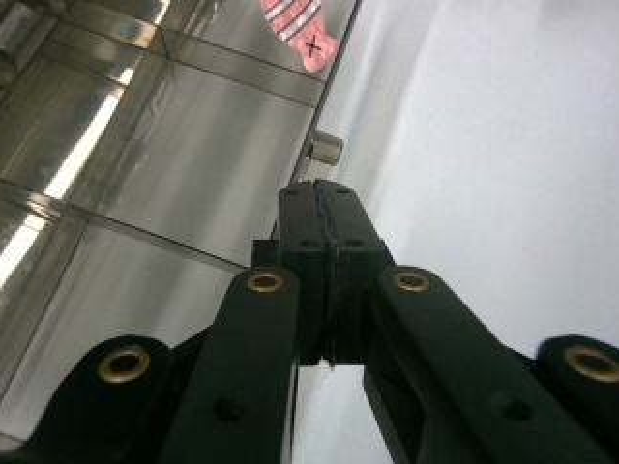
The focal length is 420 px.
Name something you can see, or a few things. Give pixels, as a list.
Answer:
- small metal knob (322, 147)

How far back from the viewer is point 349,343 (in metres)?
0.088

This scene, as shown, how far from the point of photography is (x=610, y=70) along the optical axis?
204 millimetres

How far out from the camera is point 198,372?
0.057 metres

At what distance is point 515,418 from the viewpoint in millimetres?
54

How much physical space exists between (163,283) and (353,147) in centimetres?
10.1

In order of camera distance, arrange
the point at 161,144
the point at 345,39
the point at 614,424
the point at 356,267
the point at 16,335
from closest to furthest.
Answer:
the point at 614,424 → the point at 356,267 → the point at 16,335 → the point at 161,144 → the point at 345,39

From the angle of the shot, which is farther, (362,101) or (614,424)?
(362,101)

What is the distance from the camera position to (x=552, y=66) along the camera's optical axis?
0.205 m

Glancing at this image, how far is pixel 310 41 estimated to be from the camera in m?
0.165

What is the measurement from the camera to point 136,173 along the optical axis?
0.184 meters

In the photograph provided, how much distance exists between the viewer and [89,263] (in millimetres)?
171

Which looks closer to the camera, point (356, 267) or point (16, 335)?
point (356, 267)

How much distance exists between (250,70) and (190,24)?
1.36 inches

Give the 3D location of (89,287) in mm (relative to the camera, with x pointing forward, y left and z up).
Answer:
(168, 91, -23)

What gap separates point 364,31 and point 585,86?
105 millimetres

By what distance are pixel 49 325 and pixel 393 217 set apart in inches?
5.86

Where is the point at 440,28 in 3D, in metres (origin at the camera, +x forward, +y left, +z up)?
(0.211, -0.064, 0.101)
